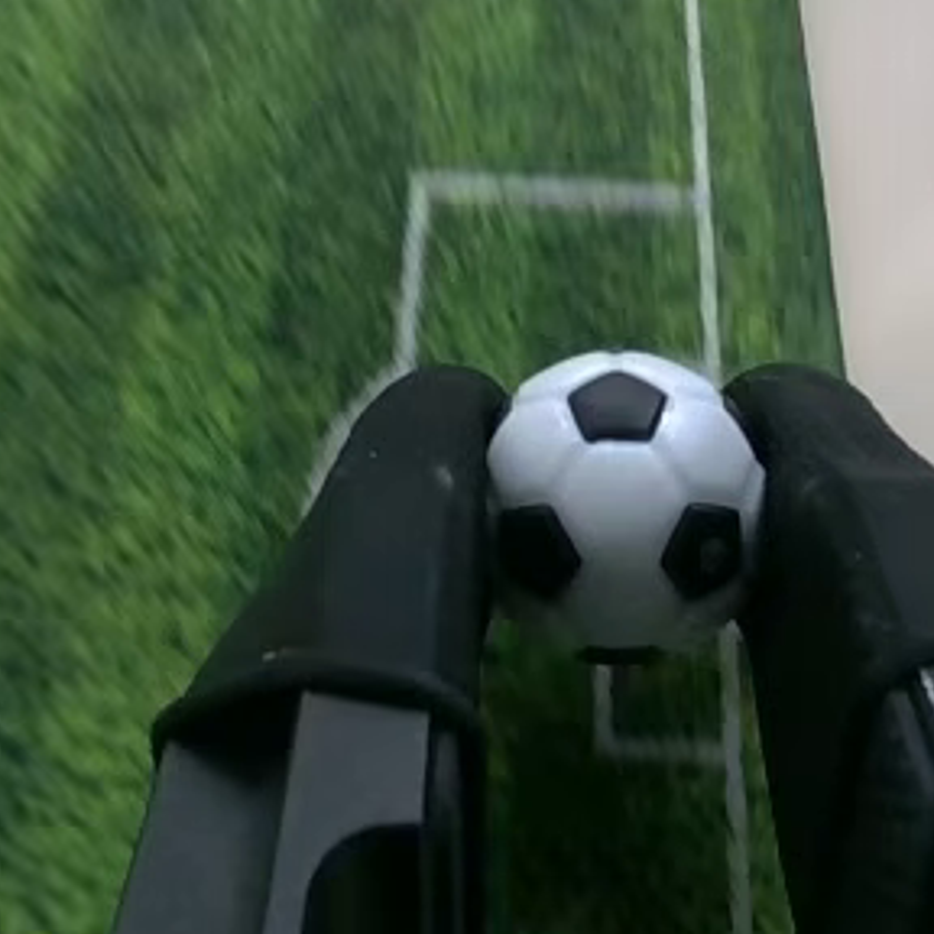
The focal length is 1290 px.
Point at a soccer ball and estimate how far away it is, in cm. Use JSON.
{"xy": [617, 504], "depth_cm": 8.3}
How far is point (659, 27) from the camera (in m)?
0.152
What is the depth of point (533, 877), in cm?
10.0
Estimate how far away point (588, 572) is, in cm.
8.4
